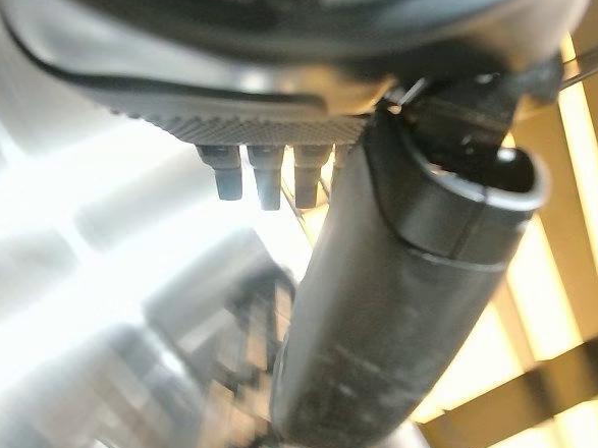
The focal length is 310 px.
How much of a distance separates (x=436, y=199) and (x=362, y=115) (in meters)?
0.03

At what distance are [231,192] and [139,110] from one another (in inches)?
3.34

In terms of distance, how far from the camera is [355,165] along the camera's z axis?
0.180 feet

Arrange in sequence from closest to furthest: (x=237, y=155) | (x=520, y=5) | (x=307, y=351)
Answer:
(x=520, y=5)
(x=307, y=351)
(x=237, y=155)

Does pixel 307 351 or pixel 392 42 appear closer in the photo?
pixel 392 42

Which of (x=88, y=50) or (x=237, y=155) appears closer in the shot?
(x=88, y=50)

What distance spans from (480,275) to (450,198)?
14mm

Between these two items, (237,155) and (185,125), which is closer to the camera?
(185,125)

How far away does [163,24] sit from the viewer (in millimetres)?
44

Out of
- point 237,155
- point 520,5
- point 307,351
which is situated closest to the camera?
point 520,5

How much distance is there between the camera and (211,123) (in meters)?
0.07

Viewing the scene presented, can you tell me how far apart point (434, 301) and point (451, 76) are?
1.47 inches

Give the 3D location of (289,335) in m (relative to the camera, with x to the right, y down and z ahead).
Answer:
(-0.002, 0.028, 0.077)

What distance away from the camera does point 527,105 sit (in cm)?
5.3

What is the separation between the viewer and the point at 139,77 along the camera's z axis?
5.4 centimetres

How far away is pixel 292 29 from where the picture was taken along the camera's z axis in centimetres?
4.4

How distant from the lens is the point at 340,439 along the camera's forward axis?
0.07m

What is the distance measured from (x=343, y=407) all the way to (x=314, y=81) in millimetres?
65

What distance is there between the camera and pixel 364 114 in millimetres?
67

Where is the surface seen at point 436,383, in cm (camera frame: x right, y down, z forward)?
(2.7, 3.1, 6.0)

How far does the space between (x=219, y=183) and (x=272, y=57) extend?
10.0 centimetres

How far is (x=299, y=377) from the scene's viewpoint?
0.07 m

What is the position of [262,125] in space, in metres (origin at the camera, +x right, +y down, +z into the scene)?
(-0.008, -0.022, 0.072)
